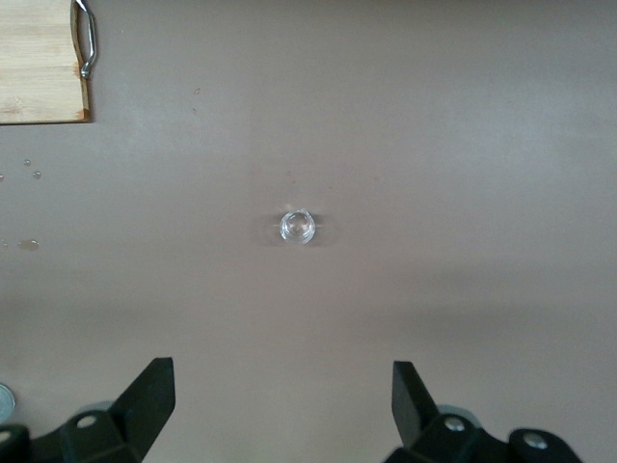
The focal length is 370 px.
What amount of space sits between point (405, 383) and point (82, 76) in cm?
60.3

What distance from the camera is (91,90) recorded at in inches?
21.41

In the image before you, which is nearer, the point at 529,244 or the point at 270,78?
the point at 270,78

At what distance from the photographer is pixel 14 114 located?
1.747 feet

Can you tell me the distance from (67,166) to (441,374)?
2.203ft

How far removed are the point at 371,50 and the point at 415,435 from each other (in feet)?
1.749

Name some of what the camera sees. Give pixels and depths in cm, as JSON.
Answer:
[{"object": "cup", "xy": [297, 227], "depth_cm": 57.3}]

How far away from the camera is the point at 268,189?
566 millimetres

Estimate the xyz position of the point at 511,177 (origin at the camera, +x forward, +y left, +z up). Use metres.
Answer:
(0.563, -0.305, 0.084)

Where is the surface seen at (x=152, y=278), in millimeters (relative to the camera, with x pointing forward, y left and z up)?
(586, 249, -71)

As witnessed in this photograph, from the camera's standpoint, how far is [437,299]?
59.0cm

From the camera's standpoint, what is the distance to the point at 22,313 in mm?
594

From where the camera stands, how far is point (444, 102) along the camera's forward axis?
1.796 feet

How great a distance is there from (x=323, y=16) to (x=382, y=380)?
56.6 cm

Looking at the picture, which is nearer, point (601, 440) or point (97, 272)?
point (97, 272)

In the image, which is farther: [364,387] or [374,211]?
[364,387]

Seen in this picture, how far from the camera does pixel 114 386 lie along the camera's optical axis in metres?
0.612

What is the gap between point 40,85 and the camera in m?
0.527
